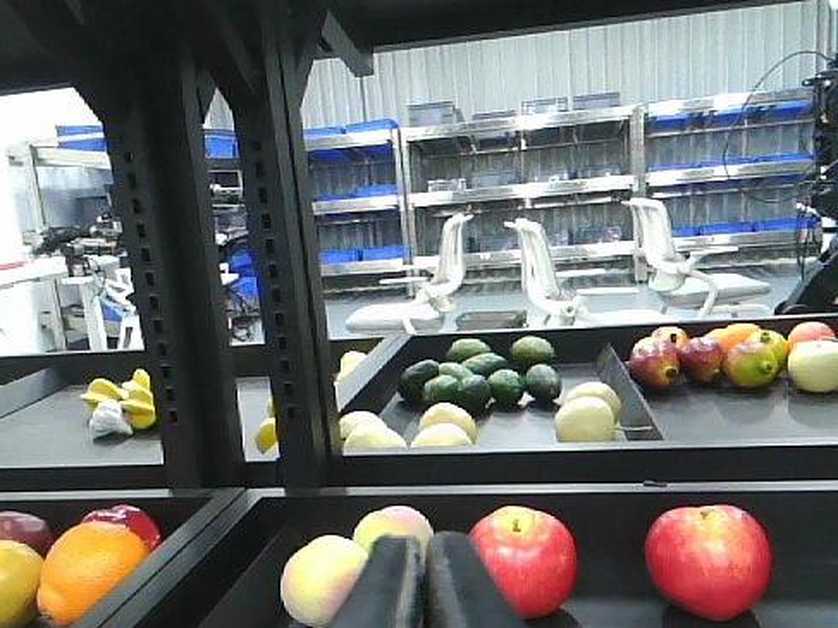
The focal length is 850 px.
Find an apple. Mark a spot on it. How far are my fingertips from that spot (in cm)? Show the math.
Where the fingertips would meet: pixel (419, 597), depth ≈ 12.0 cm
Apple: pixel (709, 553), depth ≈ 66.9 cm
Ahead = object depth - fingertip depth = 66.9 - 12.0 = 54.9 cm
Right of the fingertips ≈ 22.8 cm
Down from the fingertips ≈ 10.1 cm
Straight-line distance = sqrt(ahead^2 + right^2 + down^2) = sqrt(54.9^2 + 22.8^2 + 10.1^2) = 60.3 cm
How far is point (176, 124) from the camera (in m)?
0.865
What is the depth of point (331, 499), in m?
0.857
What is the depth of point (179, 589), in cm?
69.8
